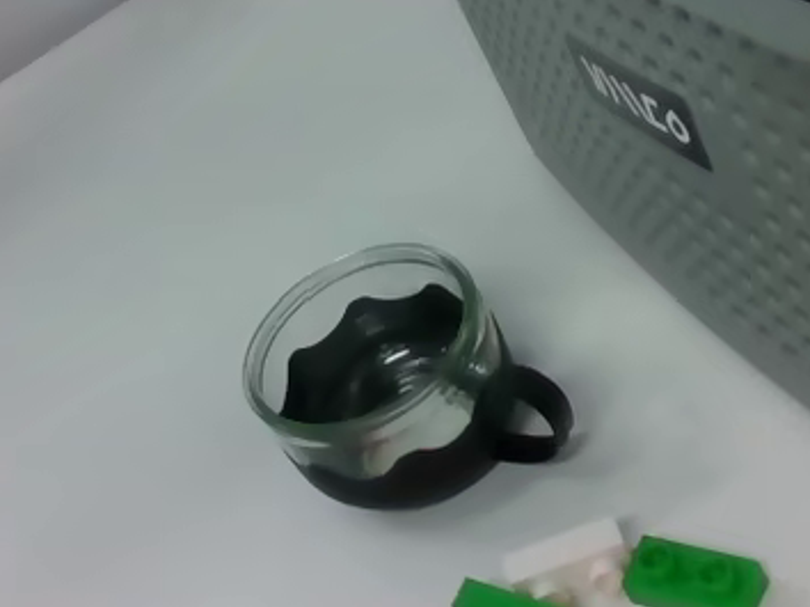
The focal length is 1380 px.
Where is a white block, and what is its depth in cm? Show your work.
Pixel: (586, 555)
Opposite edges: (503, 565), (626, 552)
Span in the image = √((626 − 503)² + (565 − 552)²) = 124 px
Physical span ≈ 3.2 cm
Depth = focal length × physical span / span in the image = 1380 × 3.2 / 124 = 35.6 cm
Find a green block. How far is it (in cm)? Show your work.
Pixel: (687, 582)
Opposite edges: (629, 566), (760, 598)
Span in the image = √((760 − 629)² + (598 − 566)²) = 135 px
Physical span ≈ 3.2 cm
Depth = focal length × physical span / span in the image = 1380 × 3.2 / 135 = 32.7 cm
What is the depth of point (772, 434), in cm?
37.4
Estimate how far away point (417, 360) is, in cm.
44.0
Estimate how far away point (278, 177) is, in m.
0.571
